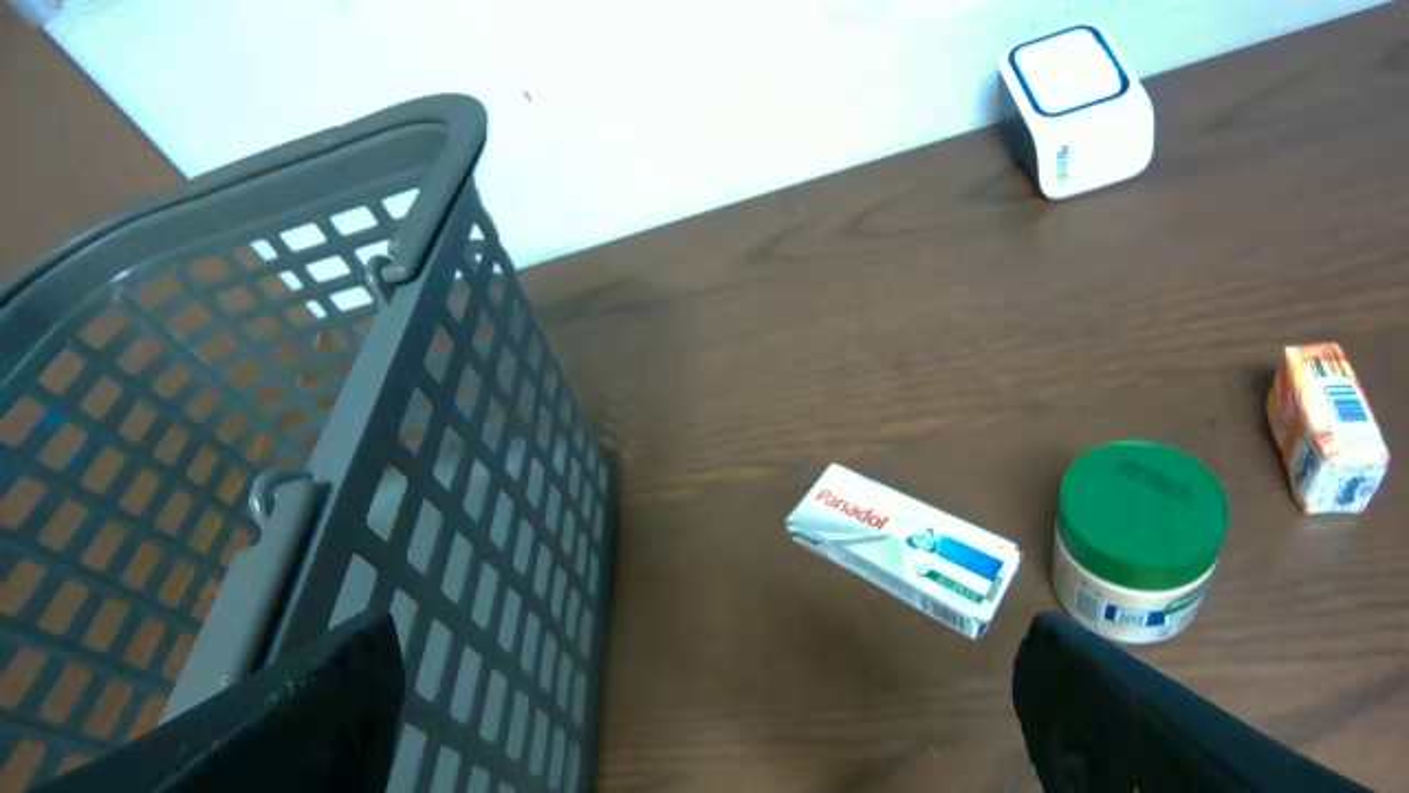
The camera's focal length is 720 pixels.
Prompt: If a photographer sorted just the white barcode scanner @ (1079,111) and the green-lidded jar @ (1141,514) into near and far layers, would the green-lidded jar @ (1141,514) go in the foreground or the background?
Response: The foreground.

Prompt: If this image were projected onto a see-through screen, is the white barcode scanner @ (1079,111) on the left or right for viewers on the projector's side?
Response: Right.

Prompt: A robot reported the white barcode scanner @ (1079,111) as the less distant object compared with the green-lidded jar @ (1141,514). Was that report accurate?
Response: No.

